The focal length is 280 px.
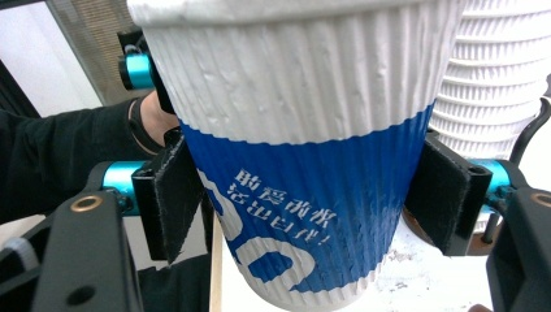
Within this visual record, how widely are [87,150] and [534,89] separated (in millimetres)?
387

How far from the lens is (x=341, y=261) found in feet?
0.281

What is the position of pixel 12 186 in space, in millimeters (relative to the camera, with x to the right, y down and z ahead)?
(-282, 33, 301)

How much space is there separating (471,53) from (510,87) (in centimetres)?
3.5

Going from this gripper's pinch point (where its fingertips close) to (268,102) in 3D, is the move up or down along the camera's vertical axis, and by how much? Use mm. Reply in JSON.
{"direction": "up", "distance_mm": 17}

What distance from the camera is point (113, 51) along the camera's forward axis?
7.320 ft

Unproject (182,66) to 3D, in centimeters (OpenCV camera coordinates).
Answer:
(-1.8, -1.7, 5.5)

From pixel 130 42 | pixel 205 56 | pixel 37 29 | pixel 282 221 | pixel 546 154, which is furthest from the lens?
pixel 37 29

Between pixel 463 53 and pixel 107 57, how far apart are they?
2.623 meters

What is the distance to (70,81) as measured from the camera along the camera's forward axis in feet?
6.968

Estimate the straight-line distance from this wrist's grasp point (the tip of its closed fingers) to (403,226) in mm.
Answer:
236

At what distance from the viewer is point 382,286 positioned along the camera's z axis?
248 millimetres

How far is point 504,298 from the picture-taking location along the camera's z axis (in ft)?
0.213

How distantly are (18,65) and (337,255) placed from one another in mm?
2561

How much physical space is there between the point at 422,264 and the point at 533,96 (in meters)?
0.161

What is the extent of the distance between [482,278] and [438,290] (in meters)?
0.039

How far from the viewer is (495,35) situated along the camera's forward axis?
17.8cm

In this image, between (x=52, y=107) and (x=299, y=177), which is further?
(x=52, y=107)

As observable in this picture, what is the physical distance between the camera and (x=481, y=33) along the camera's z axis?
7.11 inches

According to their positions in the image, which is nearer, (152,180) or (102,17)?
(152,180)

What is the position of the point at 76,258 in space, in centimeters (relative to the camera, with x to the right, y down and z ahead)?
(-3.5, 1.8, 5.0)

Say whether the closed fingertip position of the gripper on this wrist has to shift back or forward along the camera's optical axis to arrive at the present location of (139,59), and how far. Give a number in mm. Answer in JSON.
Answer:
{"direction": "forward", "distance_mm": 34}

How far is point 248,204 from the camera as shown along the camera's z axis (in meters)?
0.074

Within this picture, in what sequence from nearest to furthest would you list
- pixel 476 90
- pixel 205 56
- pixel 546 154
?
pixel 205 56 < pixel 476 90 < pixel 546 154

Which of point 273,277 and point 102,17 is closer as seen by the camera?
point 273,277

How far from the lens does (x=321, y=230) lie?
0.076m

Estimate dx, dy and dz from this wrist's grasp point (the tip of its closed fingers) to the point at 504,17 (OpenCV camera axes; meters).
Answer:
(0.132, -0.091, 0.059)
